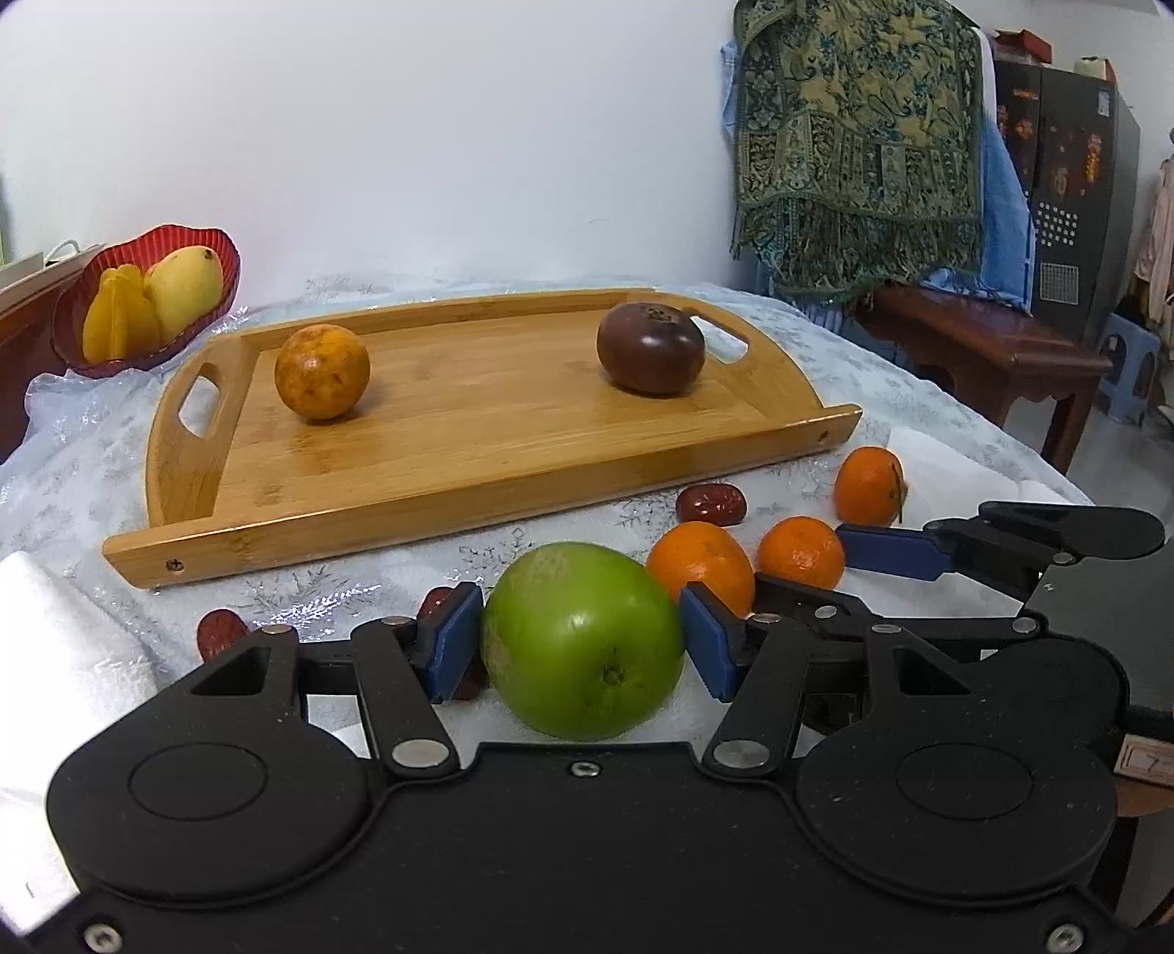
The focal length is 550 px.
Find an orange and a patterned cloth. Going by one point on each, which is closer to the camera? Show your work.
Orange: at (695, 551), depth: about 17.9 cm
Patterned cloth: at (862, 97), depth: about 64.4 cm
Depths: 17.9 < 64.4
Closer: orange
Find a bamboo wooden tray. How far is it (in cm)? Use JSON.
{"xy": [491, 415], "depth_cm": 28.9}
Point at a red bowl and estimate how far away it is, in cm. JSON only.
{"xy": [152, 246], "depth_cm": 42.6}
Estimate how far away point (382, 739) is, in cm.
6.3
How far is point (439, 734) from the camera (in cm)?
6.5
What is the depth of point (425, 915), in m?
0.04
